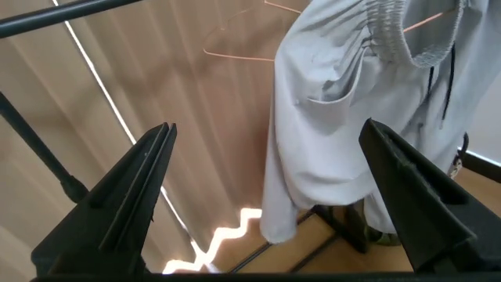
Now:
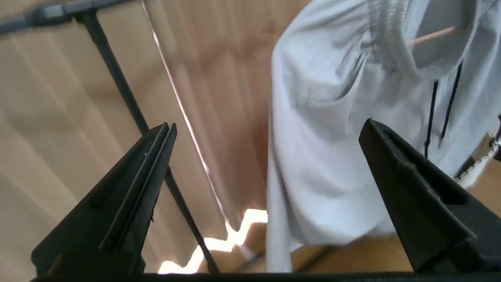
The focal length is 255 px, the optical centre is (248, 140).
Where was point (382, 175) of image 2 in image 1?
on the gripper
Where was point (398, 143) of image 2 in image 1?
on the gripper
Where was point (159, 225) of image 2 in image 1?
hidden
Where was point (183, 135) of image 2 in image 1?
hidden
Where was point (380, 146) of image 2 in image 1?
on the gripper
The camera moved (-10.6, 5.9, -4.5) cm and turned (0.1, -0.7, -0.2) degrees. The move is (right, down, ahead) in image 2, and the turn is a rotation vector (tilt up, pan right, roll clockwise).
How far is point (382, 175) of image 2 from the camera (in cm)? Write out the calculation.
Match in image 1: it moves with the camera, so can't triangulate
Depth by eye ≈ 13.8 cm
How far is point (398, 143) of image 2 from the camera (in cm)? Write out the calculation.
Match in image 1: it moves with the camera, so can't triangulate
Depth by eye ≈ 13.0 cm
